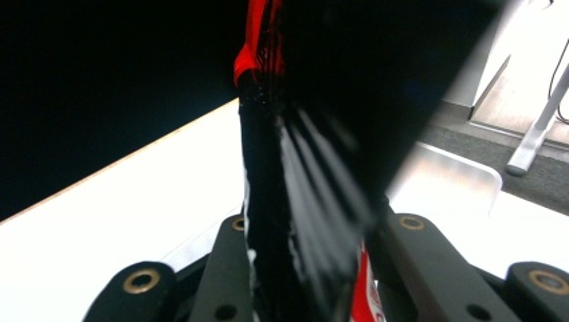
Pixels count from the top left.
What is the distance between the camera and the frame leg at (536, 134)? Report lengths in centimetres. Reply in plain English.
Answer:
The frame leg at (536, 134) sits about 123.1 centimetres away.
Tell me the distance from the camera to the spot at (552, 82). Report lengths in centimetres. Reply in plain English.
Answer:
It's about 155.0 centimetres away.
Distance of the frame leg at (536, 134) relative to the spot at (47, 264)? Report lengths in centimetres. Reply in plain English.
Answer:
162.6 centimetres or so.
Quick one: depth of the spot at (495, 134)? Report lengths in centimetres. Reply in plain English.
Answer:
Maybe 131.7 centimetres.
How far away from the viewer does the spot at (156, 235) sit? Report lengths in centimetres. Reply in plain English.
Answer:
It's 30.8 centimetres away.
How long would a straight line from the spot at (200, 122) to the spot at (156, 235) be? Report lengths in centimetres. Reply in plain English.
Answer:
It comes to 22.4 centimetres.
Which of the spot at (47, 264) and the spot at (200, 122) is at the greater distance from the camera? Reply in plain English.
Answer:
The spot at (200, 122) is farther.
